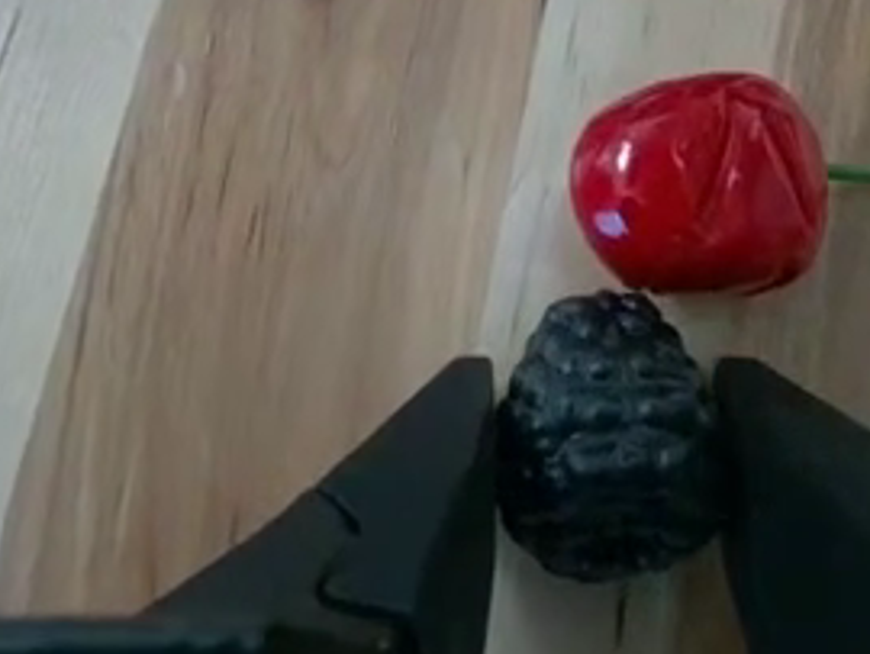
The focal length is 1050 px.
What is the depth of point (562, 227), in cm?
11.6
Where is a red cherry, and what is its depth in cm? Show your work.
Pixel: (694, 169)
Edge pixels: (571, 183), (826, 183)
Span in pixels = 826 - 571 = 255 px
Physical span ≈ 2.5 cm
Distance = focal length × physical span / span in pixels = 1050 × 2.5 / 255 = 10.3 cm
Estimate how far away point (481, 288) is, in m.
0.114
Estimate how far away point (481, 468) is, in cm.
8.3
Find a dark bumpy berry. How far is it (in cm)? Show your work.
Pixel: (607, 426)
Edge pixels: (575, 301), (630, 576)
Span in pixels = √((630 - 575)² + (576 - 301)²) = 280 px
Physical span ≈ 2.7 cm
Distance = focal length × physical span / span in pixels = 1050 × 2.7 / 280 = 10.1 cm
